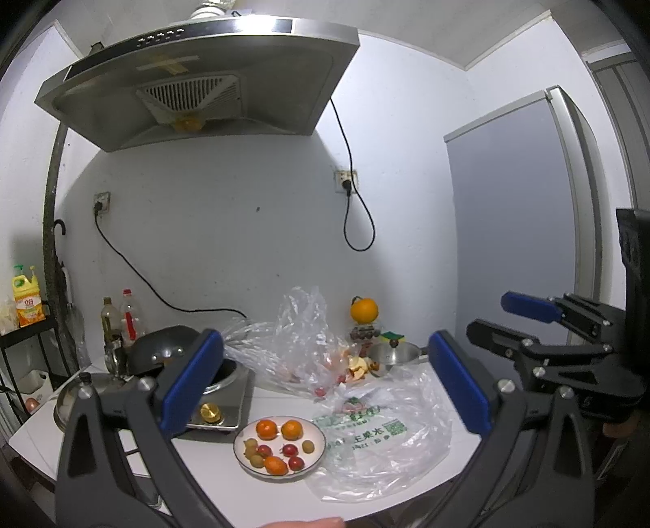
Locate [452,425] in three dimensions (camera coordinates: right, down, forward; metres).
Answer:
(0.280, 0.355, 0.403)

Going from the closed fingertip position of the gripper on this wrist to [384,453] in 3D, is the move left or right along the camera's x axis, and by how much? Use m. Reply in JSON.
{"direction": "right", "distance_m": 0.115}

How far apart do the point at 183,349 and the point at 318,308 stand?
1.266ft

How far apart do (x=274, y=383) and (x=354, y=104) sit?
108.6cm

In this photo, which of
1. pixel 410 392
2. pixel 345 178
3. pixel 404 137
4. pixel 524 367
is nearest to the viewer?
pixel 524 367

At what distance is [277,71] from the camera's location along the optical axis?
49.5 centimetres

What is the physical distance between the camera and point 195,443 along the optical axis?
0.37m

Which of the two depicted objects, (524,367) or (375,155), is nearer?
(524,367)

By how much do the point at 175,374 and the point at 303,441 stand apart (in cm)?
46.0

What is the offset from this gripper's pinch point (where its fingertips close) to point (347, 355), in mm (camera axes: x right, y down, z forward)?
(76, 261, 618)

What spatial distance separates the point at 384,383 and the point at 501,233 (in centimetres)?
55.6

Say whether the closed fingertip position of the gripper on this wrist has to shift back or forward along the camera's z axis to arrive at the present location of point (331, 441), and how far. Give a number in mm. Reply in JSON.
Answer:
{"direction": "forward", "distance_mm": 278}

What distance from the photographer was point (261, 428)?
0.41 m

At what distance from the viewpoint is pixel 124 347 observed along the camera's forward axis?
23.96 inches

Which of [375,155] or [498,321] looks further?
[375,155]

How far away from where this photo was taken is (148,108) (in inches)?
21.20

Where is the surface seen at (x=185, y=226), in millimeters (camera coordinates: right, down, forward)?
(-490, -130, 784)

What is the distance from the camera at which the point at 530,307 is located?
153 millimetres

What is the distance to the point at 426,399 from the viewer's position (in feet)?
1.51

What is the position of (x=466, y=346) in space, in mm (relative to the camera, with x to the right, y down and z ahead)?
(539, 316, 786)

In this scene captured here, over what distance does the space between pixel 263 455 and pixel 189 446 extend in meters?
0.17

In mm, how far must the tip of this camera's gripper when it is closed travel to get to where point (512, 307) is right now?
168

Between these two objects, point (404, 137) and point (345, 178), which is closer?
point (345, 178)

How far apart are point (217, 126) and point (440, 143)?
39.75 inches

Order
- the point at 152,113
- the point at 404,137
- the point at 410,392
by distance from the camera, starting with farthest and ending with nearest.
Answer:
the point at 404,137 → the point at 152,113 → the point at 410,392

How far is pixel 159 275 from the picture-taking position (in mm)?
764

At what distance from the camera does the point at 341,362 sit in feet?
2.12
